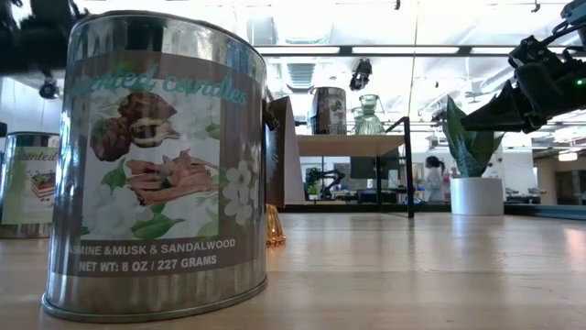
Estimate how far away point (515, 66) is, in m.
0.448
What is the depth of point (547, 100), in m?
0.337
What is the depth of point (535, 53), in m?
0.385
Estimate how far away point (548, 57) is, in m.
0.384
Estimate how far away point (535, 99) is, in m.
0.343
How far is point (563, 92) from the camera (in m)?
0.378
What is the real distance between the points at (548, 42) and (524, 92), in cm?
9.2
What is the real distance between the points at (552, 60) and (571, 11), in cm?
6.1
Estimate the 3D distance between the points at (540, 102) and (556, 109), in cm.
7.2
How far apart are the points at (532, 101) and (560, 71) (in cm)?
9.6
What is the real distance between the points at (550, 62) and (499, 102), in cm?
7.6
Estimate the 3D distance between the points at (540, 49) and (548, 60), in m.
0.018
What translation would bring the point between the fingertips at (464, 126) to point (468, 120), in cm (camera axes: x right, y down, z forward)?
-1.2, -0.4, -3.0
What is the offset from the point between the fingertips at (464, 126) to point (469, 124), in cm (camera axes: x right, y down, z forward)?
-1.1, 0.1, -3.1
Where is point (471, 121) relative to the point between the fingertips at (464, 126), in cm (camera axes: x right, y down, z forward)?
-1.0, -0.2, -3.3
